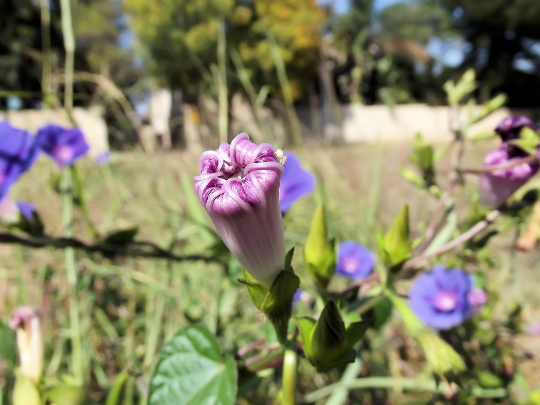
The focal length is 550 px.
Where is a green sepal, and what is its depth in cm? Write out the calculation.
Pixel: (319, 249)
Opposite edges: (317, 207), (323, 286)
Apparent span = sqrt((323 - 317)^2 + (286 - 207)^2) = 79 px
True span ≈ 2.6 cm
Distance from the camera = focal length * true span / apparent span = 550 * 2.6 / 79 = 18.1 cm
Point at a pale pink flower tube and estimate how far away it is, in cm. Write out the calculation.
Pixel: (245, 203)
Opposite edges: (228, 144), (269, 286)
Apparent span = sqrt((269 - 228)^2 + (286 - 144)^2) = 148 px
True span ≈ 4.0 cm
Distance from the camera = focal length * true span / apparent span = 550 * 4.0 / 148 = 14.9 cm
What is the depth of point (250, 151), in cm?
14.4
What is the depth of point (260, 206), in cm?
14.6
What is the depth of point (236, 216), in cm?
14.6
